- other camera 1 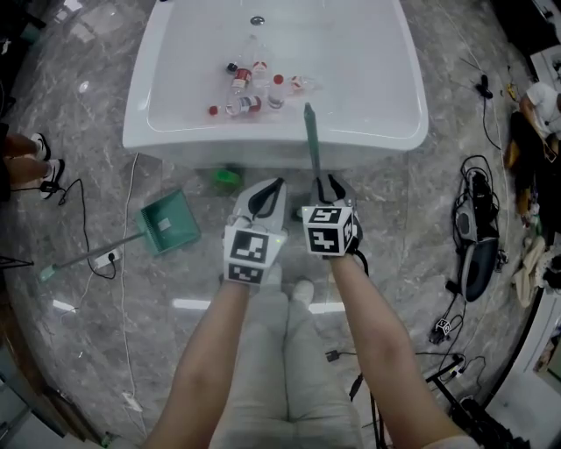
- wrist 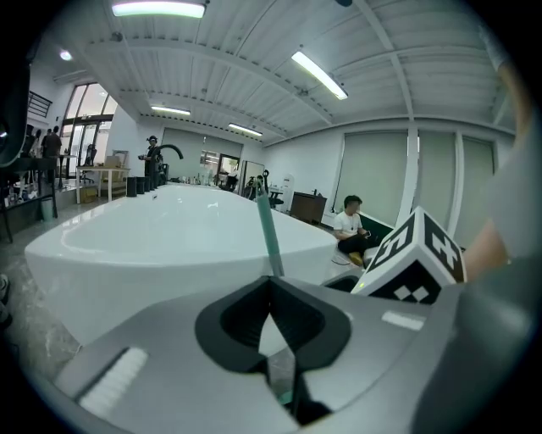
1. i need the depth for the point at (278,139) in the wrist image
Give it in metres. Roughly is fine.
4.4
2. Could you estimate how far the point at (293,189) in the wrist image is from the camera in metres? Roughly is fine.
4.0
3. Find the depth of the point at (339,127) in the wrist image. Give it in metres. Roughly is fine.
2.7
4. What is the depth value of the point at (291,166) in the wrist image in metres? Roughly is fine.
4.1
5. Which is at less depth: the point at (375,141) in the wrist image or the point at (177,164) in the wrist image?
point at (375,141) in the wrist image
